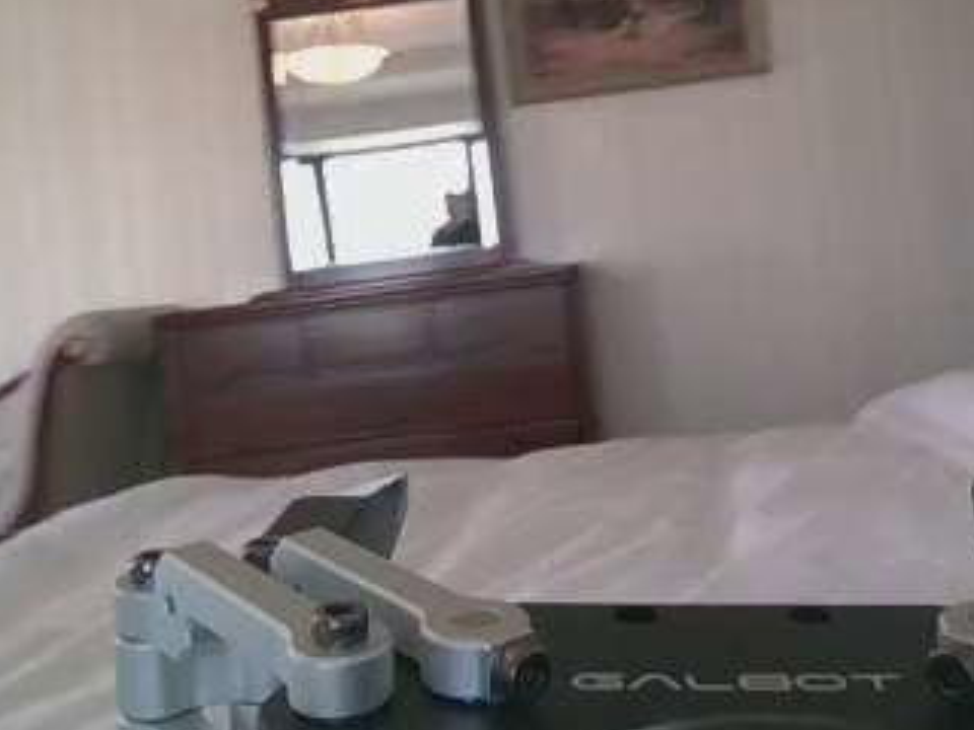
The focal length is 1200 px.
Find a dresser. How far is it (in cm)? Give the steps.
Location: (451, 363)
Edge pixels: (164, 400), (581, 350)
Span in the image = √((581 - 164)² + (400 - 350)²) = 420 px
True span ≈ 111.3 cm
Distance = focal length × true span / span in the image = 1200 × 111.3 / 420 = 318.0 cm
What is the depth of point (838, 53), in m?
3.604
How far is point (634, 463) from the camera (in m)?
1.459
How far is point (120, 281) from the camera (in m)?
3.598
